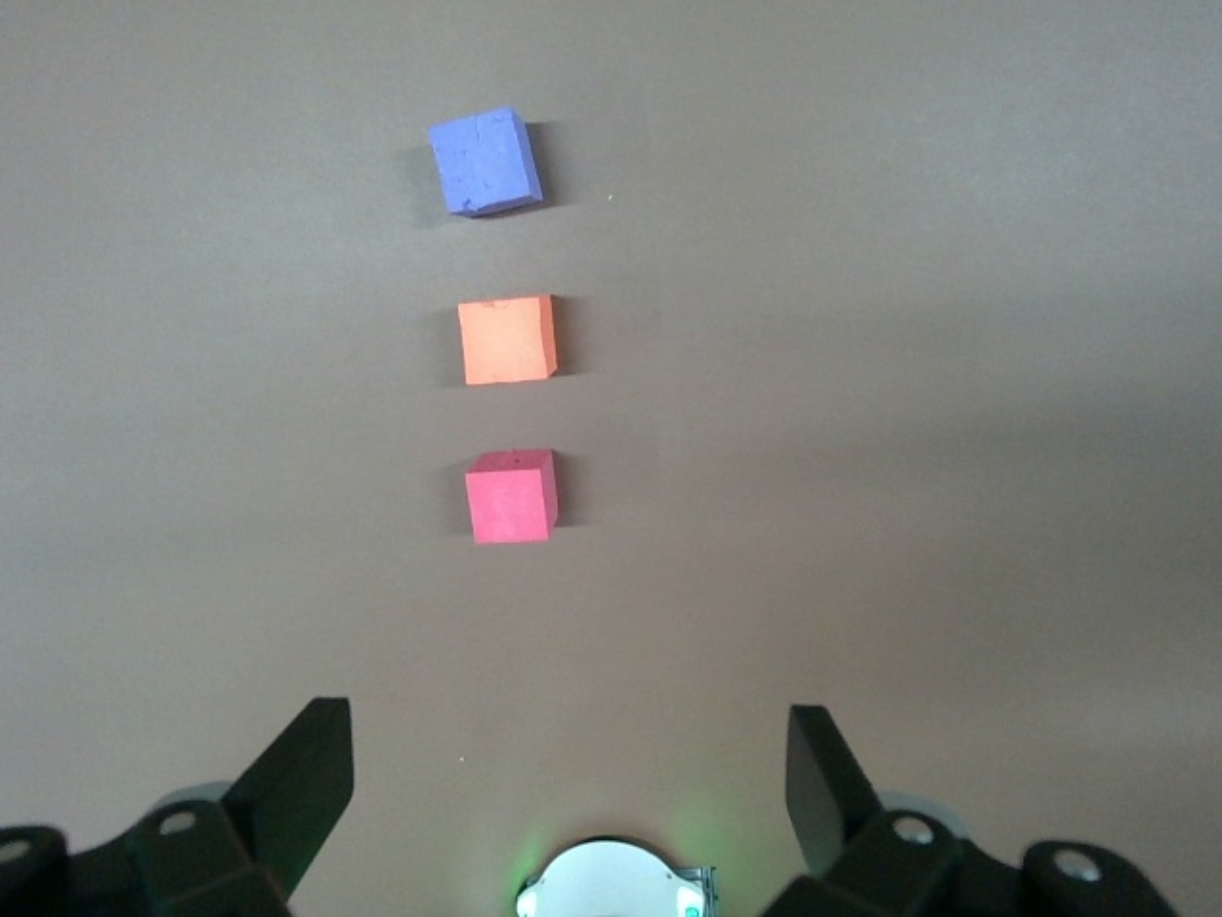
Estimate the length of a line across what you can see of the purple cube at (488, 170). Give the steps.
True span: about 6.5 cm
Endpoints: (475, 116), (498, 212)
Span in the image = sqrt((498 - 475)^2 + (212 - 116)^2) = 99 px
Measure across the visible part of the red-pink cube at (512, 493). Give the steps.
True span: about 7.7 cm
Endpoints: (508, 450), (517, 544)
Span in the image = sqrt((517 - 508)^2 + (544 - 450)^2) = 94 px
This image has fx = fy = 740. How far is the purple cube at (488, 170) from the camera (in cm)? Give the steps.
Depth = focal length * true span / span in the image = 740 * 6.5 / 99 = 48.6 cm
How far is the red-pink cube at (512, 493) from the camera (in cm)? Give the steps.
Depth = focal length * true span / span in the image = 740 * 7.7 / 94 = 60.6 cm
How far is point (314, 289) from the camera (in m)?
0.598
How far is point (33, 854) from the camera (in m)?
0.095
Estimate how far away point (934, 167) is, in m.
0.549
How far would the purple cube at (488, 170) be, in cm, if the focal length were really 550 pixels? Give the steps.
Depth = focal length * true span / span in the image = 550 * 6.5 / 99 = 36.1 cm
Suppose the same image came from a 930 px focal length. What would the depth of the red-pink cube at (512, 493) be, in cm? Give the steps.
Depth = focal length * true span / span in the image = 930 * 7.7 / 94 = 76.2 cm
